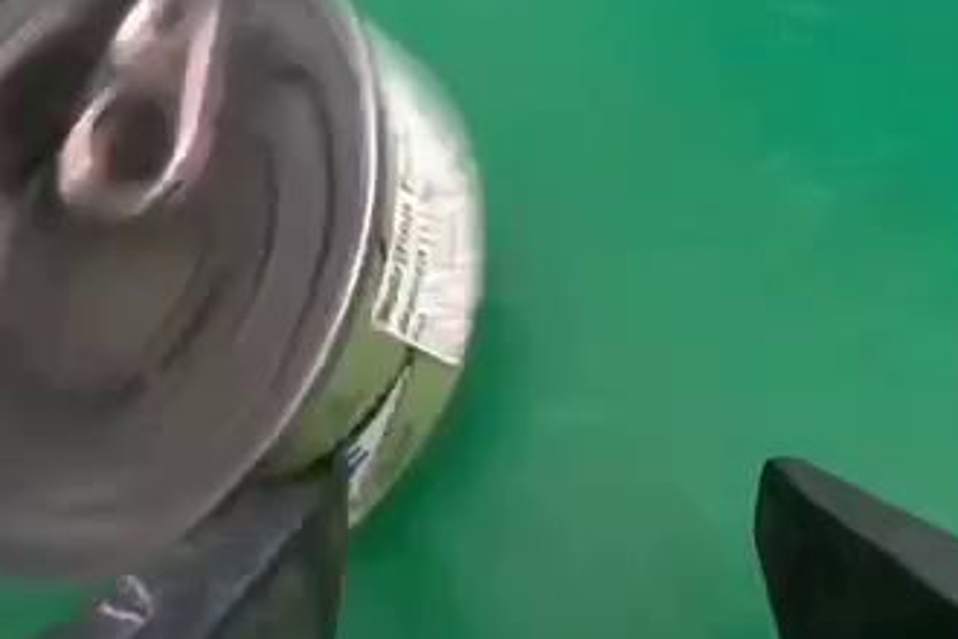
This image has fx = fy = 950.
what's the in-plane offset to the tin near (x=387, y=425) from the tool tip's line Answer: left by 2.3 cm; up by 0.6 cm
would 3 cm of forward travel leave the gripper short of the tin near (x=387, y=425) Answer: nope
